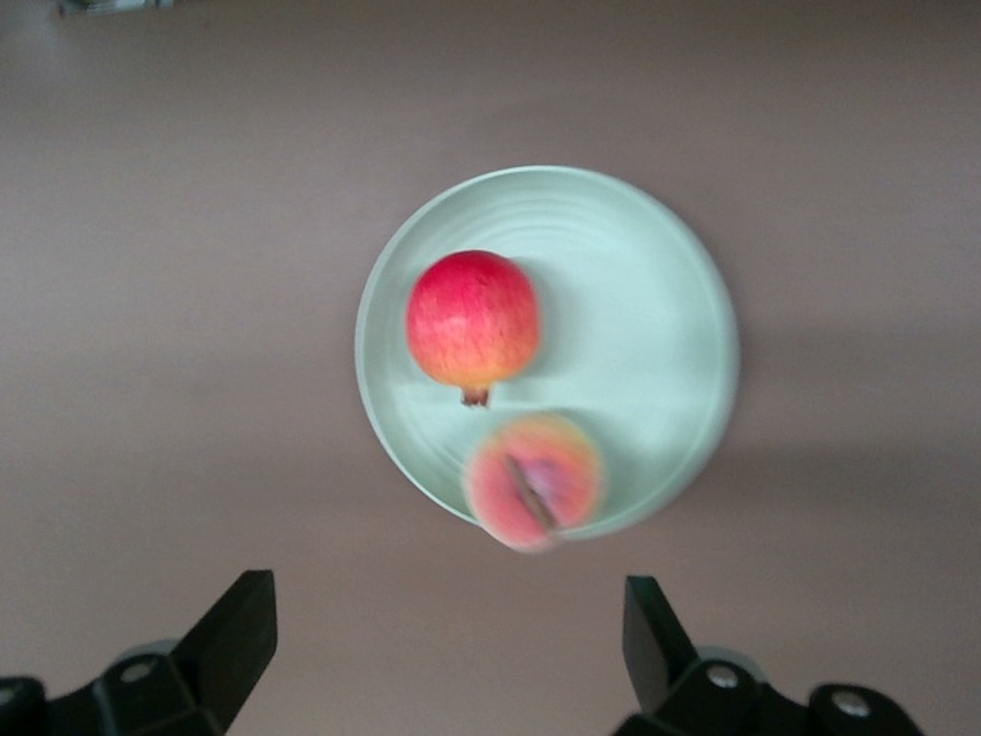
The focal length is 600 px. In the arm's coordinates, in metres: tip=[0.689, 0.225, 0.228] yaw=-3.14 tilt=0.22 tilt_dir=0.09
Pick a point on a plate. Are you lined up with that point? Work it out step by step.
Plate: at (652, 328)
Spot straight below the gripper: (540, 436)
Error right in the picture ≈ 0.061 m
Error up in the picture ≈ 0.056 m
Picture right, in the arm's axes = (cos(yaw), sin(yaw)) = (cos(-3.14), sin(-3.14)) = (-1.000, -0.002)
Picture up, in the arm's axes = (-sin(yaw), cos(yaw)) = (0.002, -1.000)
Move = error right * picture right + error up * picture up = 0.061 * (-1.000, -0.002) + 0.056 * (0.002, -1.000) = (-0.061, -0.056) m
Target = tip + move = (0.689, 0.225) + (-0.061, -0.056) = (0.628, 0.169) m
Length of the move = sqrt((-0.061)^2 + (-0.056)^2) = 0.083 m
Lined up (within 0.02 m)? 0.083 >= 0.02, so no
